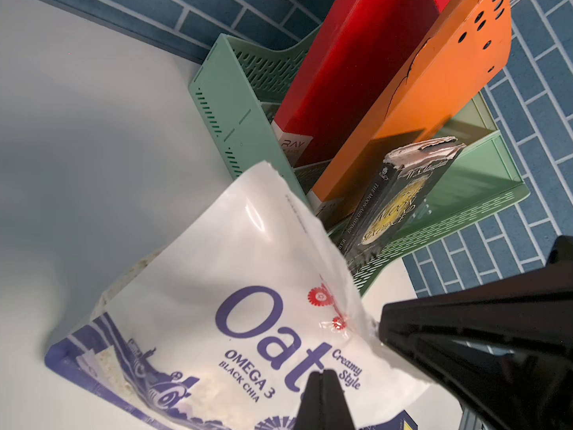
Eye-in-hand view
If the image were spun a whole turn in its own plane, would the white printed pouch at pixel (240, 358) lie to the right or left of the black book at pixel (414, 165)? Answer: left
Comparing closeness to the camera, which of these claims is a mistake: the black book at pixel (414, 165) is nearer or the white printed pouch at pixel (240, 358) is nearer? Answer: the black book is nearer
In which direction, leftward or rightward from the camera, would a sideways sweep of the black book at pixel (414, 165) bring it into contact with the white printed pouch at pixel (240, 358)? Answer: leftward
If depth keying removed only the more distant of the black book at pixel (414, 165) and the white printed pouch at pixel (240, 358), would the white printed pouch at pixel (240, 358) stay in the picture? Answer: yes
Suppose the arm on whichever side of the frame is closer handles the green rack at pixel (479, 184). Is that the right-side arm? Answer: yes
